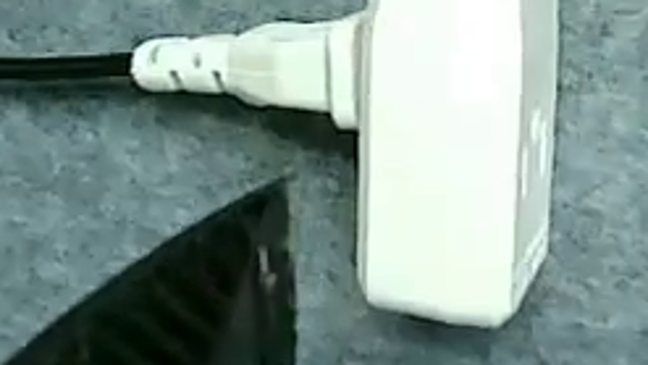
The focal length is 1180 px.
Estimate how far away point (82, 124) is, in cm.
18.2
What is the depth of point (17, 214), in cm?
18.8
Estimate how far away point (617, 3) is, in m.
0.161
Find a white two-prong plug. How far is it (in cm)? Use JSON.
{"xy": [442, 72], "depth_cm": 14.0}
